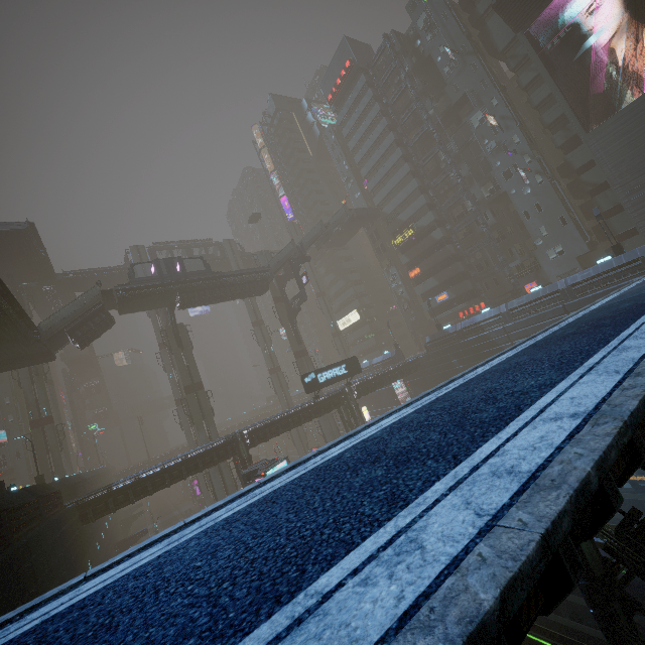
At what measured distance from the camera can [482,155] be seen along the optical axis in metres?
44.7

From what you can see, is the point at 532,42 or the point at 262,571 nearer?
the point at 262,571

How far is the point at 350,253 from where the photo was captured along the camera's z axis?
74.5m

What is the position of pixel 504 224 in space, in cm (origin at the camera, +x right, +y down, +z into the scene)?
(2616, -1413, 4638)

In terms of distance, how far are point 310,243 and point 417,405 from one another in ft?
147

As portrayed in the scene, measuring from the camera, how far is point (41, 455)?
3872 cm

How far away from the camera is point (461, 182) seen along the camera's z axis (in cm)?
4581

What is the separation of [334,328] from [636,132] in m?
48.8

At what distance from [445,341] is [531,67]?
35.0 metres

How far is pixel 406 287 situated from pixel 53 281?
5589 centimetres

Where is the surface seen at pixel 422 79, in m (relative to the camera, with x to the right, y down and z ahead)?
(15.75, -38.23, 50.66)

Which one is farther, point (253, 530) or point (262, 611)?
point (253, 530)

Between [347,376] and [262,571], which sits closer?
[262,571]

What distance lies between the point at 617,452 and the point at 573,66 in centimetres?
6997

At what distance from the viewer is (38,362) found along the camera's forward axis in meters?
32.1

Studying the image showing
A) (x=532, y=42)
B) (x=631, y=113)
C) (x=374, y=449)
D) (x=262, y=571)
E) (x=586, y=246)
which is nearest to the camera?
(x=262, y=571)

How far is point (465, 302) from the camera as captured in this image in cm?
4850

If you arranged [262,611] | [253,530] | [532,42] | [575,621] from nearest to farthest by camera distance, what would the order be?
[262,611], [253,530], [575,621], [532,42]

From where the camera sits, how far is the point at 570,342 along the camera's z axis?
7.31 metres

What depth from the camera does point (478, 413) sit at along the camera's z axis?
454 centimetres

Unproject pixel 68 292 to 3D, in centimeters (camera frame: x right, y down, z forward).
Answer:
(-4019, -470, 5094)

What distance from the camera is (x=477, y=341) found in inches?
1481

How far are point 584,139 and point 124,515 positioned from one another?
92074 millimetres
